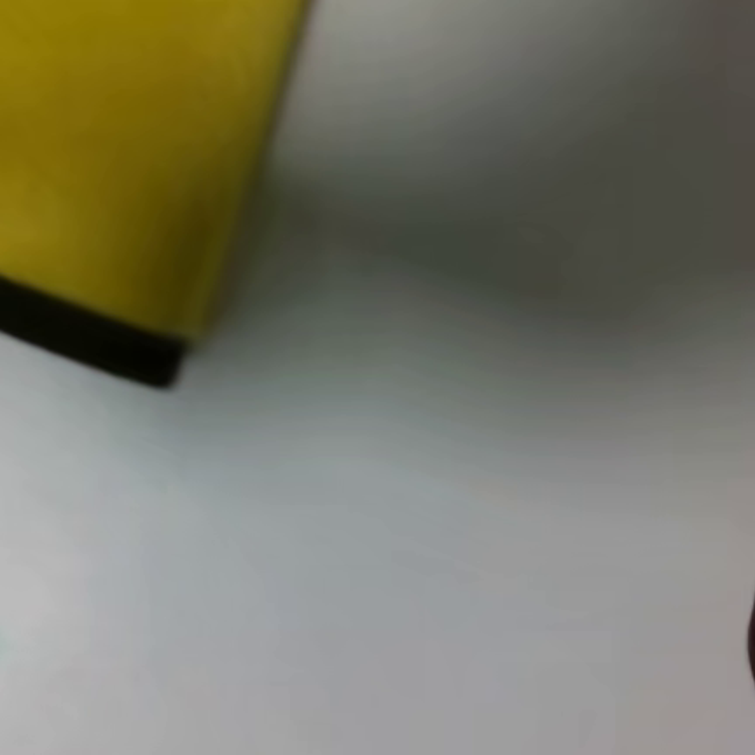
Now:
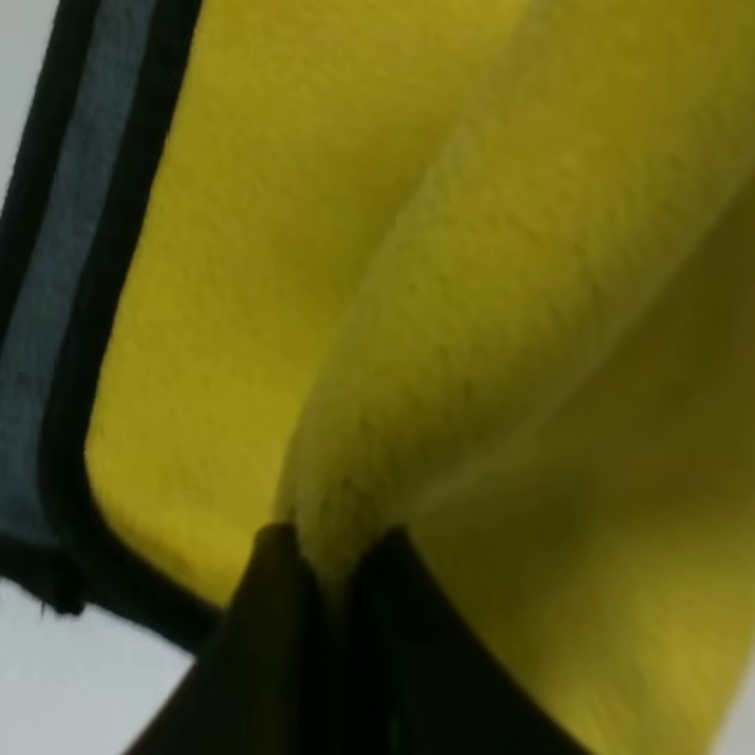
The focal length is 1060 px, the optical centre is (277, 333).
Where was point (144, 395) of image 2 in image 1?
out of view
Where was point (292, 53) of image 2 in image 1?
out of view
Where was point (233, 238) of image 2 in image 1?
out of view
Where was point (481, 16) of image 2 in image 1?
out of view
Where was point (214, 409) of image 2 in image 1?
out of view
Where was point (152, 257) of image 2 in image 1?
out of view
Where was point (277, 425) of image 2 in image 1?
out of view
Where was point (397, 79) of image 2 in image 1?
out of view
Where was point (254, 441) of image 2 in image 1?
out of view
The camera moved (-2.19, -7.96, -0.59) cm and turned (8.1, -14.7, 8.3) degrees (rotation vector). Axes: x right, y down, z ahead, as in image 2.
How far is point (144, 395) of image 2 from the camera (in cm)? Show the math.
In image 1: out of view, so can't triangulate
Estimated depth ≈ 20.9 cm
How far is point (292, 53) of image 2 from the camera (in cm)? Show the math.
In image 1: out of view, so can't triangulate
Estimated depth ≈ 19.8 cm
